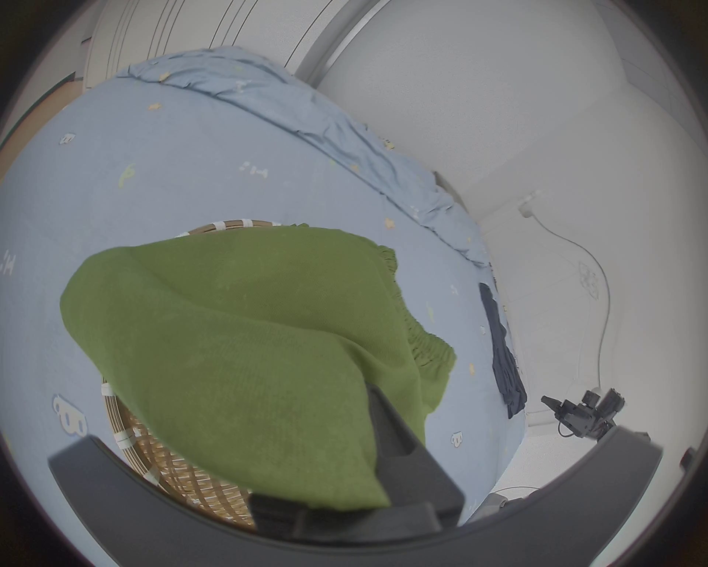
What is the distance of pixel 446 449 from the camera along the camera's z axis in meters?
0.285

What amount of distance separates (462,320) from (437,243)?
0.928 ft

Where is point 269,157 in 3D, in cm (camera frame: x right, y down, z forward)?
(-16.2, -24.3, 30.9)

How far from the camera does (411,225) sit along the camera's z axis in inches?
21.78

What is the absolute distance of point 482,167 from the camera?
133.2cm

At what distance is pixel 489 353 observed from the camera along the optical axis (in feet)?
1.934

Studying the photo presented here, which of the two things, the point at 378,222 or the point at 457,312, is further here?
the point at 457,312

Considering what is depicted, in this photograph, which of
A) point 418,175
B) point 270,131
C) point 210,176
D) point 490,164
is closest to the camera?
point 210,176

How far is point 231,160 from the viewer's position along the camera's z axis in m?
0.254

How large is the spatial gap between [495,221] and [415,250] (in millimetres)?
1188

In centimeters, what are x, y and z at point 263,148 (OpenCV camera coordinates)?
(-17.8, -26.8, 30.9)

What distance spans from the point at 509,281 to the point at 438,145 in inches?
44.96

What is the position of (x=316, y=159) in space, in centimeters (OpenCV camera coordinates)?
(-8.7, -29.3, 39.9)

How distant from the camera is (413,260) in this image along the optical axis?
1.533 feet

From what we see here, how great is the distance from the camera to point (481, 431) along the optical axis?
38.2 cm

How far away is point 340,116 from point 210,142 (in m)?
0.397

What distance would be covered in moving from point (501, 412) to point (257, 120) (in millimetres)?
1155

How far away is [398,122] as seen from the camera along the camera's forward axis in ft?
3.643

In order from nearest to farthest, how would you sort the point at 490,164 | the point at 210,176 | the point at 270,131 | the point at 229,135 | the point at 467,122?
1. the point at 210,176
2. the point at 229,135
3. the point at 270,131
4. the point at 467,122
5. the point at 490,164

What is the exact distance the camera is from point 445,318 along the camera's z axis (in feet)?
1.508

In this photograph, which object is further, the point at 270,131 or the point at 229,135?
the point at 270,131

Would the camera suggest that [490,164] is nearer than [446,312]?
No

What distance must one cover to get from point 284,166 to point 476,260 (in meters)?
0.907
